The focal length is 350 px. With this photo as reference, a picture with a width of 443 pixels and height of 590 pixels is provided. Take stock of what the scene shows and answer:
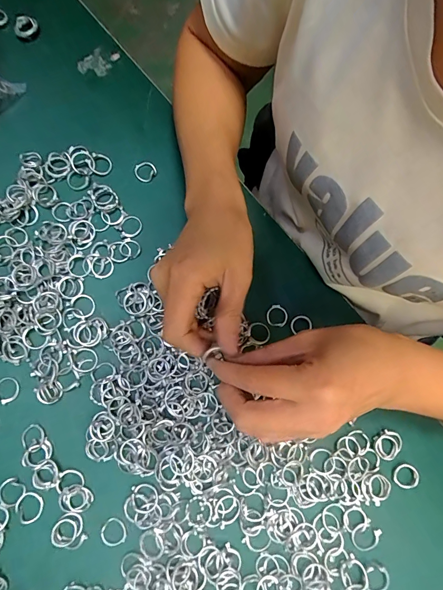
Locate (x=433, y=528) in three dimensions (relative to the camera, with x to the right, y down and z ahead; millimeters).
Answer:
(181, 199, 290)

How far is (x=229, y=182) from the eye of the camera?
0.865ft

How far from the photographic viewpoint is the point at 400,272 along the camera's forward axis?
22.9 centimetres

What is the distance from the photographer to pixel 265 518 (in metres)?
0.289

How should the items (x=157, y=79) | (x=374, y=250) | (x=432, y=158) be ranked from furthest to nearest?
(x=157, y=79) > (x=374, y=250) > (x=432, y=158)

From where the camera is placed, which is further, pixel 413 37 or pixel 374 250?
pixel 374 250

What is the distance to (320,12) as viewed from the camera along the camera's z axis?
20.6 centimetres

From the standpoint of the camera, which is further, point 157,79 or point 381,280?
point 157,79

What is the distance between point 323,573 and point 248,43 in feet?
1.423

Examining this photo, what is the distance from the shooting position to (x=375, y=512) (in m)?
0.291

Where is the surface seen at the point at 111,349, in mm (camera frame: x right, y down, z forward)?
(-101, 50, 318)

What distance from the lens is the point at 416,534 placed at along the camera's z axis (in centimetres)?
28.8

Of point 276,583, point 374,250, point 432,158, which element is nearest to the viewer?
point 432,158

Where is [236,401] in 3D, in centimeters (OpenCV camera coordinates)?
(0.9, 6.3, 20.3)

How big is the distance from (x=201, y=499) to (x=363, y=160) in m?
0.291

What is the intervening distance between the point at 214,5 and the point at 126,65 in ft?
0.461

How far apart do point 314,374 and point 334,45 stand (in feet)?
0.633

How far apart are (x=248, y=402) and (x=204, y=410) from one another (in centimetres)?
11.9

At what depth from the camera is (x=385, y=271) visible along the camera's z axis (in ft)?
0.776

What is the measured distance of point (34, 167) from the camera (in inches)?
13.66

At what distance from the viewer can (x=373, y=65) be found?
7.83 inches

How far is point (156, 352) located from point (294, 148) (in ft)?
0.672
